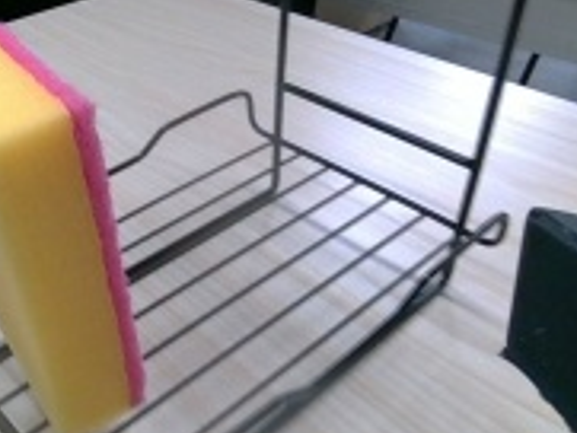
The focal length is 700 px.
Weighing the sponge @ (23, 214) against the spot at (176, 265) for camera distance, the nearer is the sponge @ (23, 214).
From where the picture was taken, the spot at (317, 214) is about 363 millimetres away.
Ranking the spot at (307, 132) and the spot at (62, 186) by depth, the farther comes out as the spot at (307, 132).
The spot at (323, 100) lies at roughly 325 millimetres from the camera.
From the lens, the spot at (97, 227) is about 169 millimetres away.
